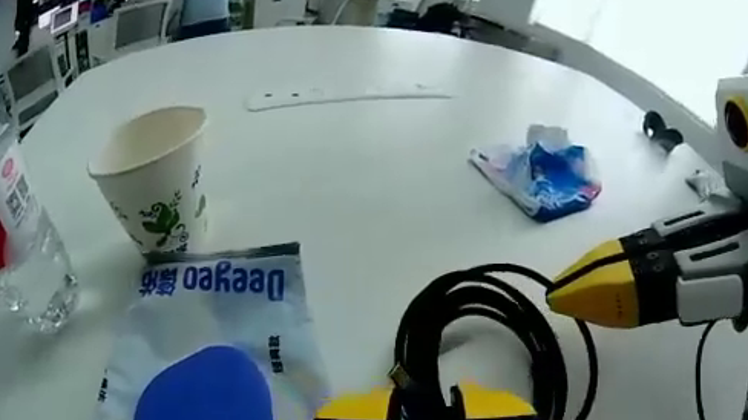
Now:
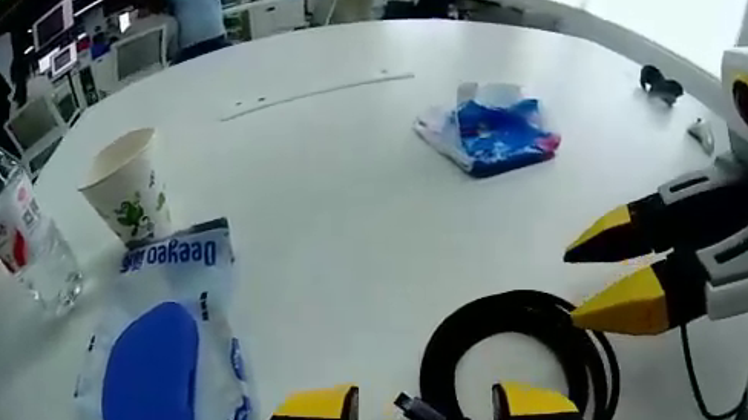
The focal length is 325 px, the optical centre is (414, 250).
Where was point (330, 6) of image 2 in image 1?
[338, 6]
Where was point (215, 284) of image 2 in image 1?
[288, 327]
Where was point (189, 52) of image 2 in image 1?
[190, 31]
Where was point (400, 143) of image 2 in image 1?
[453, 172]
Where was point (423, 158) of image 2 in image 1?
[479, 193]
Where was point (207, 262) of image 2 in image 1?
[272, 296]
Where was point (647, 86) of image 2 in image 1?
[649, 132]
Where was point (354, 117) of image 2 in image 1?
[405, 135]
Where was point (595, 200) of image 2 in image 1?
hidden
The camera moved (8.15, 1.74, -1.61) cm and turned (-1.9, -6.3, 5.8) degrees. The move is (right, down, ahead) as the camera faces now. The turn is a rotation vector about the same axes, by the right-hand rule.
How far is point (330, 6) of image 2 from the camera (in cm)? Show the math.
In image 1: (338, 6)
Lens distortion: too large to triangulate
Estimated depth ~ 151.0 cm
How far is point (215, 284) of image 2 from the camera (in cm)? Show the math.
In image 1: (288, 327)
Lens distortion: too large to triangulate
Estimated depth ~ 18.1 cm
